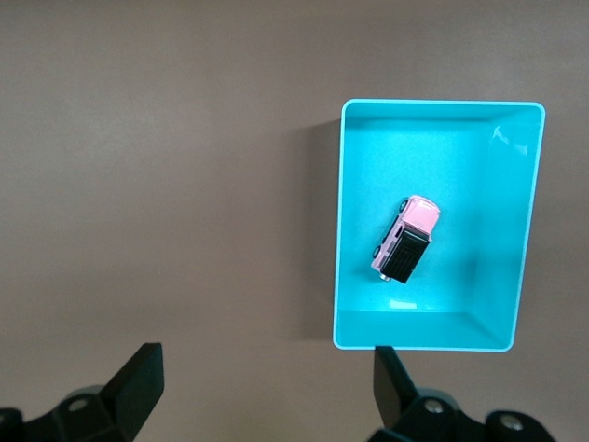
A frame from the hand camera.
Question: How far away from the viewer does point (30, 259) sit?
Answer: Point (30, 259) sits about 562 mm away.

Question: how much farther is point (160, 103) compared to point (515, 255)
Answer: About 79 mm.

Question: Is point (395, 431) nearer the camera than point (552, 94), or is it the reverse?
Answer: That would be point (395, 431).

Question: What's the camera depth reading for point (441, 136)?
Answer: Approximately 512 mm.

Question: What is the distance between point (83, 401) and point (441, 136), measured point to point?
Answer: They're about 519 mm apart.

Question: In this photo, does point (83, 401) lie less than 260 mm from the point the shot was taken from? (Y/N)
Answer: Y.

